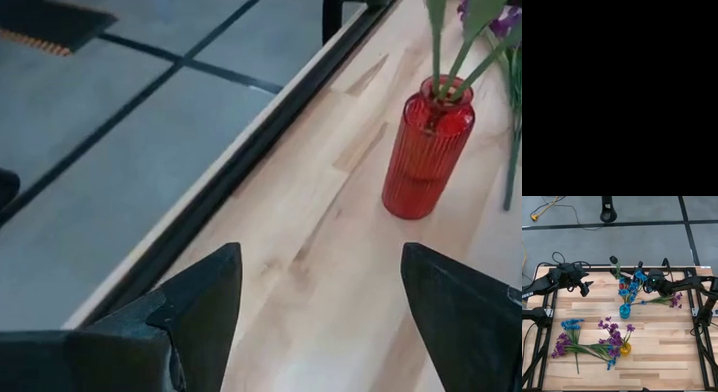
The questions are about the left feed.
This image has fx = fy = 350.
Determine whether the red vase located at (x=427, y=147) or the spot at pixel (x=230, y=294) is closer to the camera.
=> the spot at pixel (x=230, y=294)
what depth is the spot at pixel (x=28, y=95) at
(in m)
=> 2.17 m
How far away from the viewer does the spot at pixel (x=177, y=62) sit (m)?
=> 2.13 m
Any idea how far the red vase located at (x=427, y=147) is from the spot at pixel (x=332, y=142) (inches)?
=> 6 in
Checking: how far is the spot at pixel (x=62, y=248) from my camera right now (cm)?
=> 147 cm
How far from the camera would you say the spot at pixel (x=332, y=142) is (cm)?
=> 40 cm
